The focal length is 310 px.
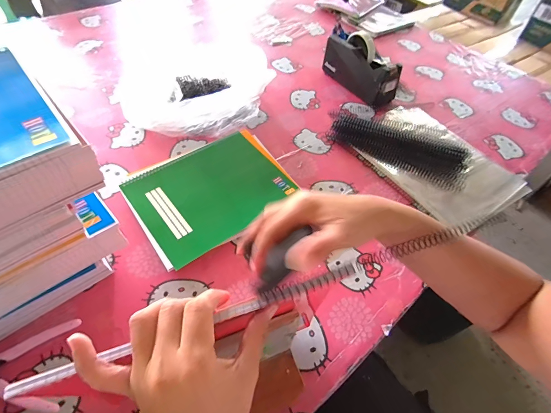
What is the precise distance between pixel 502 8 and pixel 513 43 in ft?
0.889

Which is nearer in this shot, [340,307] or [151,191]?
[340,307]

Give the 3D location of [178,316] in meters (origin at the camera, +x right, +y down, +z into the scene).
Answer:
(-0.065, 0.074, 0.206)

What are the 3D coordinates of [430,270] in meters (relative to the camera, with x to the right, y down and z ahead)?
(0.162, 0.066, 0.322)

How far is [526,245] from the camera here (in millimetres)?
1653

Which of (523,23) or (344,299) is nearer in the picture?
(344,299)

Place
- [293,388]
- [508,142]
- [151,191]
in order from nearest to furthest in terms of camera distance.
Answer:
1. [293,388]
2. [151,191]
3. [508,142]

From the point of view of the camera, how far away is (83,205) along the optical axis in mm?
383

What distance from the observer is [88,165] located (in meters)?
0.303

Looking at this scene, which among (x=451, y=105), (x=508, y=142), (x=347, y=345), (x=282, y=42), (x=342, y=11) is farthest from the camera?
(x=342, y=11)

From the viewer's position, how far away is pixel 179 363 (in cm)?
18.7

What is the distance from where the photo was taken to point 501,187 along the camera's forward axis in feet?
2.027

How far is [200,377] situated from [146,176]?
435mm

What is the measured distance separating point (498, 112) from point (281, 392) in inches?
32.14

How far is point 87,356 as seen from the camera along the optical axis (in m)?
0.193

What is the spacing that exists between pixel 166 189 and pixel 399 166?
0.459 m

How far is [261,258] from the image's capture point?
0.895 feet

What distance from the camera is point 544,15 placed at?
193.1 centimetres

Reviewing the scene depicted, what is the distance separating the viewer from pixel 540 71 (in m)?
2.091

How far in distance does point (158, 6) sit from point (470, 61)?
1015 millimetres

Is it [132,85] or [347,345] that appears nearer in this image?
[347,345]

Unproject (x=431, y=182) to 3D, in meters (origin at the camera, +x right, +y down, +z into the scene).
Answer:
(0.311, -0.048, 0.615)

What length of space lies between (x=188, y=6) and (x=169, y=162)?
2.657ft
